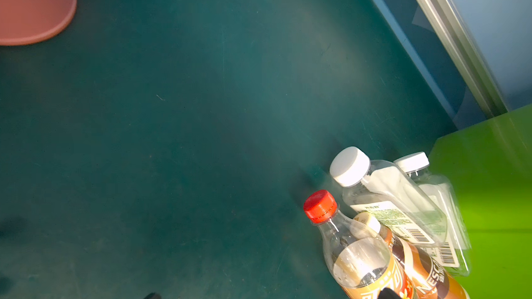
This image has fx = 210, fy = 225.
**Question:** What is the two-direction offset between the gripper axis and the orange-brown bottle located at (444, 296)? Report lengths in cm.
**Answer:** Right 19.8 cm, down 12.7 cm

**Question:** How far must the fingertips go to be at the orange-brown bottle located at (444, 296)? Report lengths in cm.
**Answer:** Around 25.0 cm

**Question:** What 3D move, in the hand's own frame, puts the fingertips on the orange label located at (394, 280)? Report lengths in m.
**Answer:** Right 0.117 m, down 0.076 m, forward 0.068 m

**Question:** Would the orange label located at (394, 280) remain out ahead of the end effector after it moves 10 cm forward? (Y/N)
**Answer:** N

